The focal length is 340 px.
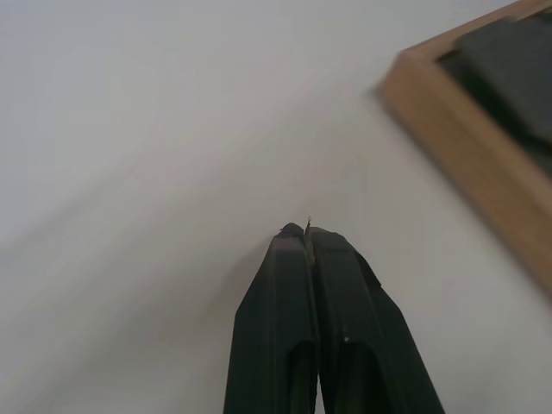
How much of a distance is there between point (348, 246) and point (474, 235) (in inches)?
2.66

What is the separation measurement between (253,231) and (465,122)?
0.079m

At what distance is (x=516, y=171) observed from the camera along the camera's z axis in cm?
10.7

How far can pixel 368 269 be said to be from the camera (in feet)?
0.238

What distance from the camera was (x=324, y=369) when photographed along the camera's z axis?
0.062 m

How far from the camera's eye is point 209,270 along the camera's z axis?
0.327 feet

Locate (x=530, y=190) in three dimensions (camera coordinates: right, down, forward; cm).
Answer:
(7.9, -0.6, 10.5)

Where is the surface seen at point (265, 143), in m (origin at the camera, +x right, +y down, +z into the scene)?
(-0.004, -0.022, 0.118)

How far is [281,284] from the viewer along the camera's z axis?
66mm

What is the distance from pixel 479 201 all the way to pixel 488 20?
0.073m

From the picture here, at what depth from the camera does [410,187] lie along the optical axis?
0.121 meters

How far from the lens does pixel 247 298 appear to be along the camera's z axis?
0.066m

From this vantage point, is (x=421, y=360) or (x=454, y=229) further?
(x=454, y=229)

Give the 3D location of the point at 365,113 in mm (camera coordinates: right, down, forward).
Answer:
(34, -37, 131)

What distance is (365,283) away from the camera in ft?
0.223

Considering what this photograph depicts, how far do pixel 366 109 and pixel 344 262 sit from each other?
3.19 inches

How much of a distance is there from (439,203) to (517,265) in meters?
0.034

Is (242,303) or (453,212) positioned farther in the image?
(453,212)

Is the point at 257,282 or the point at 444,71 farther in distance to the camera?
the point at 444,71

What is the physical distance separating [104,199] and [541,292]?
14.7cm

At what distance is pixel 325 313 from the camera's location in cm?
6.2
